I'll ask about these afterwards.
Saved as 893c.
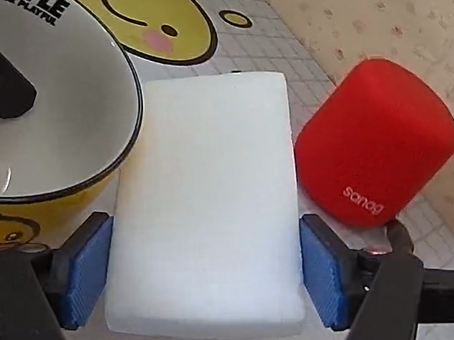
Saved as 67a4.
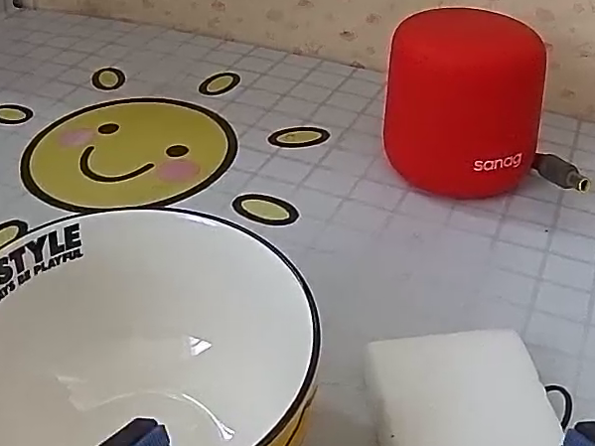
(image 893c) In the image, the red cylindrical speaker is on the right.
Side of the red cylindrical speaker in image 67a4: right.
